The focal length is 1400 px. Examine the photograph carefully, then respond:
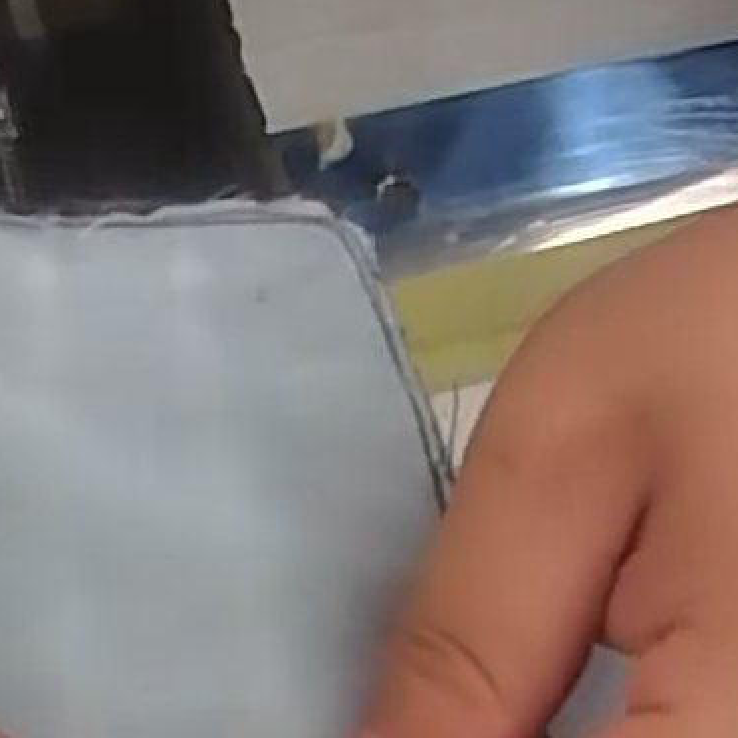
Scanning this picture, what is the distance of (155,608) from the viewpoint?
219 millimetres

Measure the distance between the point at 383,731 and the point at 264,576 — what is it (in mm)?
48

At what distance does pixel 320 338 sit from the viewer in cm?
26.0

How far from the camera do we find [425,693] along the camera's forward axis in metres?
0.183

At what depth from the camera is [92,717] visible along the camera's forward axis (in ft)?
0.666

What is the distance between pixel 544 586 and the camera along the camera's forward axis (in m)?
0.181

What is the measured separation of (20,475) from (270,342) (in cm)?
5.4

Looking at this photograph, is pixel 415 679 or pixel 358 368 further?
pixel 358 368

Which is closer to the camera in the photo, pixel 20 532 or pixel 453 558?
pixel 453 558

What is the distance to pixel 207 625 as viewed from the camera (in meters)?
0.218

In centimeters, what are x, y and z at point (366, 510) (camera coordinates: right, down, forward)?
(-0.1, 2.4, 23.5)

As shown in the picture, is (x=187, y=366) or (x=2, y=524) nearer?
(x=2, y=524)

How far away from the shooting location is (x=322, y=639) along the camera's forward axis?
0.710ft

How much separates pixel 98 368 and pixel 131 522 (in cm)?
3.4

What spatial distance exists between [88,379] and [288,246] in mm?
48

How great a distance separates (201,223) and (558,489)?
113mm

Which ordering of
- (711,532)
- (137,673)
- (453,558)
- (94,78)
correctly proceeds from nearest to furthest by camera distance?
(711,532) → (453,558) → (137,673) → (94,78)

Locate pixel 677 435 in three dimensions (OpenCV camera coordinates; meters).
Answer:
(0.038, 0.008, 0.174)

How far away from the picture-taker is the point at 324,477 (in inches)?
9.47

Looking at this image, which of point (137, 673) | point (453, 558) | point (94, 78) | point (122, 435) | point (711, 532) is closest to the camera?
point (711, 532)

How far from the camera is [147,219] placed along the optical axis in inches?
10.37

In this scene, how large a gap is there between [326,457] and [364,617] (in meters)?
0.035

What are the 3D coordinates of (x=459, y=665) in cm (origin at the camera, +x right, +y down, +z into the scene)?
(1.2, 3.9, 18.1)
